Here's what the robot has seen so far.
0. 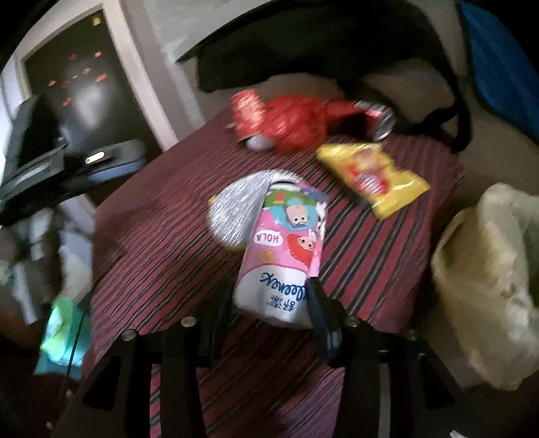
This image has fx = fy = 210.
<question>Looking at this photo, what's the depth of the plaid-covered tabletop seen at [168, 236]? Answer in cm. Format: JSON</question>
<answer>{"result_cm": 23.4}</answer>
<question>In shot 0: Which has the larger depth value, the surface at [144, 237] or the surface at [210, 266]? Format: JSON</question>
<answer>{"result": "surface at [144, 237]"}</answer>
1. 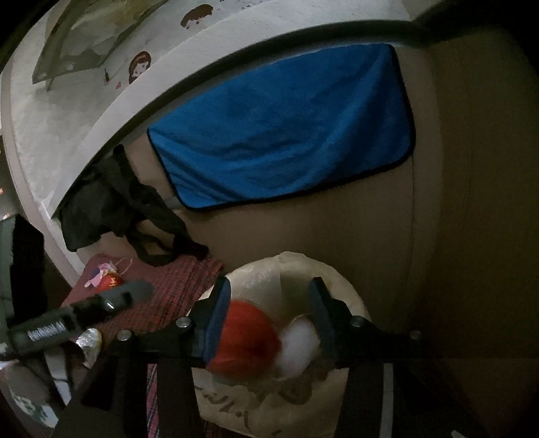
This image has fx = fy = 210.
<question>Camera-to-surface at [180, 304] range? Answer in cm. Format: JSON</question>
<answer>{"result_cm": 31.4}</answer>
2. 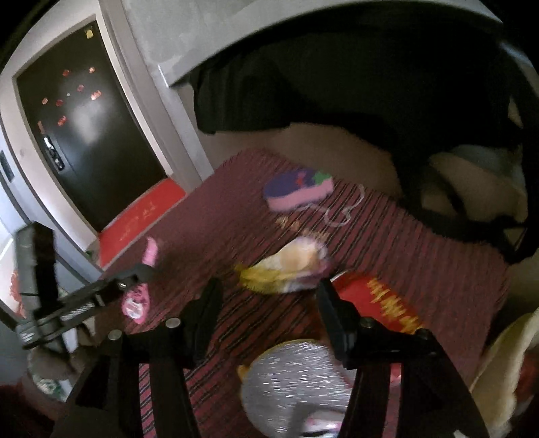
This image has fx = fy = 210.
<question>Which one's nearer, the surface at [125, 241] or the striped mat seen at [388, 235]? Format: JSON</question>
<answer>{"result": "striped mat seen at [388, 235]"}</answer>
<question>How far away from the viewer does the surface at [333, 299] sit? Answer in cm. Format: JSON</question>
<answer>{"result_cm": 9.5}</answer>
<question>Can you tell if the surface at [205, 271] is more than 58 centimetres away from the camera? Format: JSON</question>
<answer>{"result": false}</answer>
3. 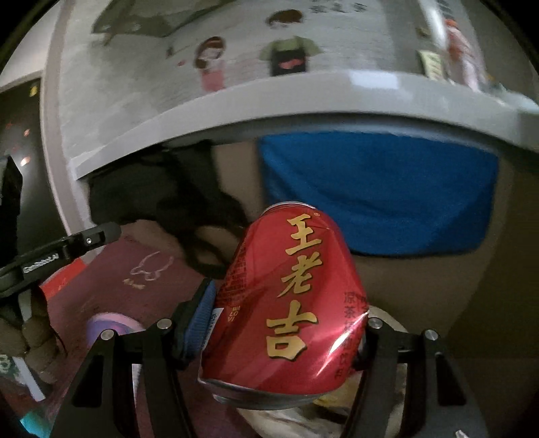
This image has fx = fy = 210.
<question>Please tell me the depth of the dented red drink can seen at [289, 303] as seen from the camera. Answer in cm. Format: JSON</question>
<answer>{"result_cm": 7.8}</answer>
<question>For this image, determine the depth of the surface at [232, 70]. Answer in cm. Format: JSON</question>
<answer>{"result_cm": 73.7}</answer>
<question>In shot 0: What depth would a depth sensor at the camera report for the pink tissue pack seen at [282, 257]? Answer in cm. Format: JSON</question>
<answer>{"result_cm": 12.1}</answer>
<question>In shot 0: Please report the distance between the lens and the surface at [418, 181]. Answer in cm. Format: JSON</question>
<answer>{"result_cm": 16.8}</answer>
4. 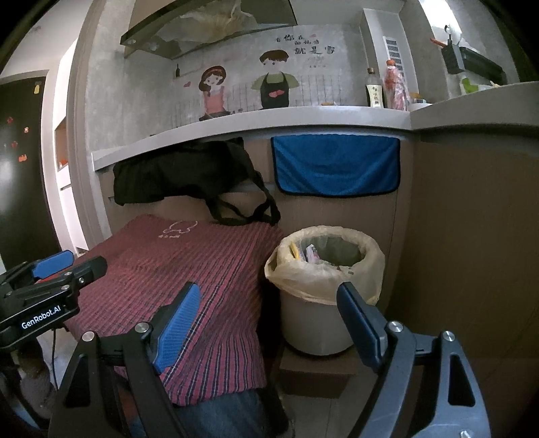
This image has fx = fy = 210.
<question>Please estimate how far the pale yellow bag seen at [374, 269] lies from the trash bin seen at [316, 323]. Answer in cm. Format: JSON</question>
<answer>{"result_cm": 16.9}</answer>
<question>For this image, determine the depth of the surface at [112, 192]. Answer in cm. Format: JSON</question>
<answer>{"result_cm": 81.3}</answer>
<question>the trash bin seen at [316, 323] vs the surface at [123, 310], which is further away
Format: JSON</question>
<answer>{"result": "trash bin seen at [316, 323]"}</answer>
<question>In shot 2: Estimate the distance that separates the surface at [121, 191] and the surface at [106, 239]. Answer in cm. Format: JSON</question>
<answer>{"result_cm": 54.3}</answer>
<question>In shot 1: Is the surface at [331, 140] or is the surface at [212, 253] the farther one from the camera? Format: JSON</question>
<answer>{"result": "surface at [212, 253]"}</answer>
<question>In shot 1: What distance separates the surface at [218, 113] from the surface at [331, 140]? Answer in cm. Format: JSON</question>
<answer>{"result_cm": 14.4}</answer>
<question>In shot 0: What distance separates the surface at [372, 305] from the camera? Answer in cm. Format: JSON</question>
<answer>{"result_cm": 12.5}</answer>
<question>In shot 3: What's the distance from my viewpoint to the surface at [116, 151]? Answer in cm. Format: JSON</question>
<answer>{"result_cm": 40.1}</answer>
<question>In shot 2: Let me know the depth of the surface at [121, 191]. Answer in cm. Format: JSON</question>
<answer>{"result_cm": 177.0}</answer>
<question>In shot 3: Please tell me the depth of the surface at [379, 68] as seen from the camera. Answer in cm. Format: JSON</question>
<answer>{"result_cm": 51.7}</answer>
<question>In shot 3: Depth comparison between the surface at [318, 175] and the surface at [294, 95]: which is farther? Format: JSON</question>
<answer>{"result": "surface at [318, 175]"}</answer>
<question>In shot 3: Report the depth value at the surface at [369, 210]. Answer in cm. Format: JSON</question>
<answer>{"result_cm": 25.6}</answer>
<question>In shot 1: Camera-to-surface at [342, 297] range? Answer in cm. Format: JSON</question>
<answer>{"result_cm": 20.6}</answer>
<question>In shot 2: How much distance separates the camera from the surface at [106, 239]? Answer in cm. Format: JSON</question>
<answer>{"result_cm": 156.1}</answer>
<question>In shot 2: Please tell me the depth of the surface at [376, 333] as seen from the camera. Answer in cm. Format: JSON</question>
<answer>{"result_cm": 6.8}</answer>
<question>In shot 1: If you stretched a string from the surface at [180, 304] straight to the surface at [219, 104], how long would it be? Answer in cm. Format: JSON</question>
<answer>{"result_cm": 31.2}</answer>
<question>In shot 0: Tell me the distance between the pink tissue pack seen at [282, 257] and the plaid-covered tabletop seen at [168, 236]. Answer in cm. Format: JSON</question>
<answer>{"result_cm": 17.3}</answer>
